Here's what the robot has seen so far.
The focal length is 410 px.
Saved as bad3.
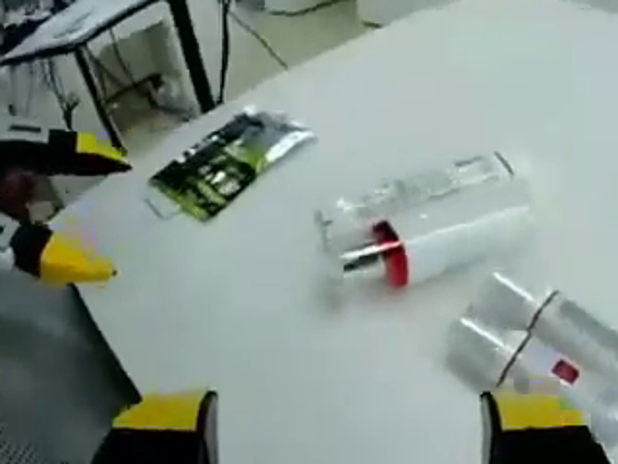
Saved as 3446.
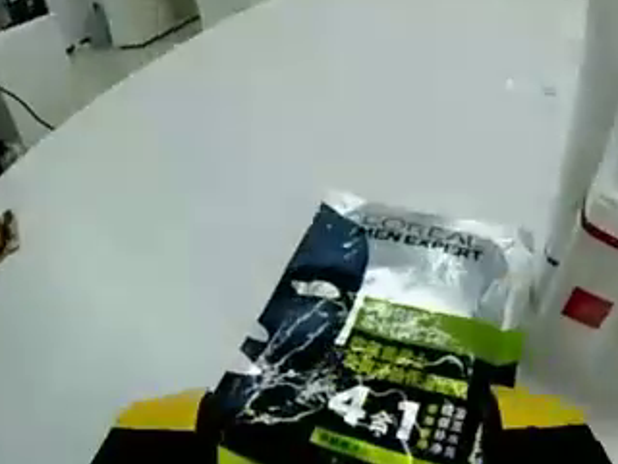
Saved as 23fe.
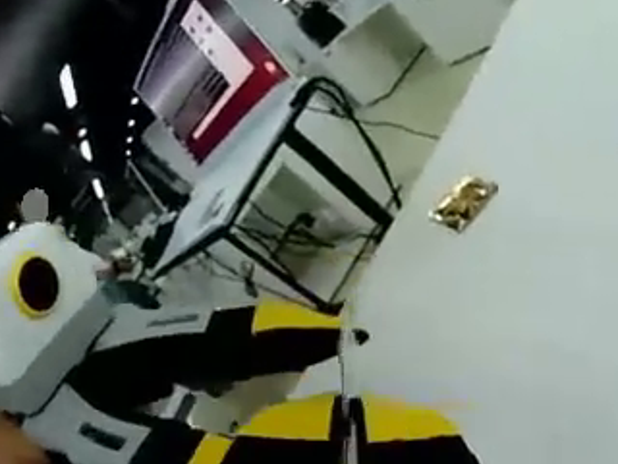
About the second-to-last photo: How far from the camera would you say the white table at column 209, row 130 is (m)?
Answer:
0.325 metres
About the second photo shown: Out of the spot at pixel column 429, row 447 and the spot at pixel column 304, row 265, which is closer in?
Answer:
the spot at pixel column 429, row 447
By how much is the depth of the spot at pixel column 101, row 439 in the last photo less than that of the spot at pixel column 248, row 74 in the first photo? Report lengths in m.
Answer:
2.382 metres
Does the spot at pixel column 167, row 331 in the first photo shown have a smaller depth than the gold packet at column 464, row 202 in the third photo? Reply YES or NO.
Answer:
YES
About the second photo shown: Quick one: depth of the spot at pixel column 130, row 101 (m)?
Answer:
0.407 metres
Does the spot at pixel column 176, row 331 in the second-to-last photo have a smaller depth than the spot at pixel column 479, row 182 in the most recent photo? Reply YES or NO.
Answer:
YES
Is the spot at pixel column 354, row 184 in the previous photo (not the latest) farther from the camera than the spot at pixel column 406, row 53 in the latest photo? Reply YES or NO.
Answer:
NO
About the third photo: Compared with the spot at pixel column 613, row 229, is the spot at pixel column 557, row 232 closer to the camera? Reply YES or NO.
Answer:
NO
